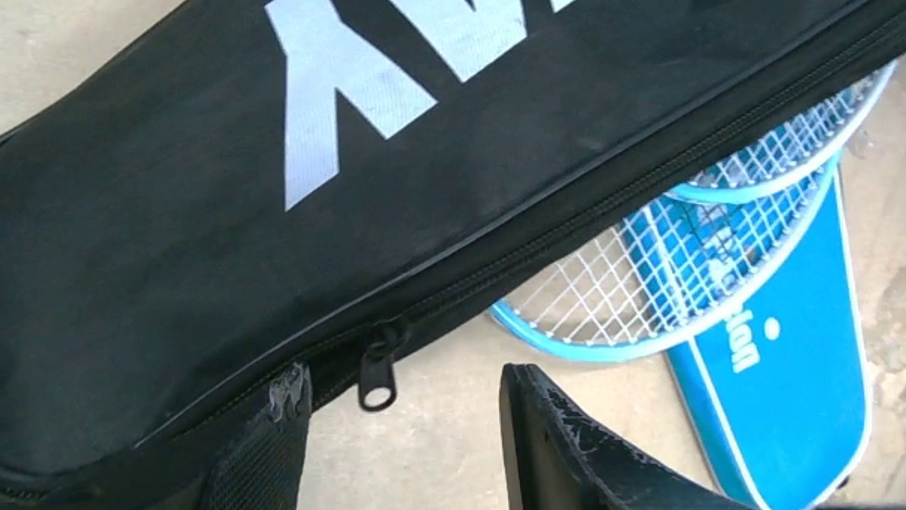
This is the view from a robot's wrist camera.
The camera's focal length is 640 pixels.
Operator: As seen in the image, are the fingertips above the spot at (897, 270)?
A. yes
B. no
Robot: B. no
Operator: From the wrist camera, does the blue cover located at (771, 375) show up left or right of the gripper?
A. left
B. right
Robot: B. right
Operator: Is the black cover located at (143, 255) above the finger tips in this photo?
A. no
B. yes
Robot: B. yes
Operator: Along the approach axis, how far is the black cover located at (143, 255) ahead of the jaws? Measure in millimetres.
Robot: 21 millimetres.
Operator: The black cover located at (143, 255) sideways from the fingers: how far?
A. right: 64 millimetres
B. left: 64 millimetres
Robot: B. left: 64 millimetres
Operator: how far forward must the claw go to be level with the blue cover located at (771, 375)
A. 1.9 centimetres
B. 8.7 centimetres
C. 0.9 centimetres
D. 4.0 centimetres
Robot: B. 8.7 centimetres
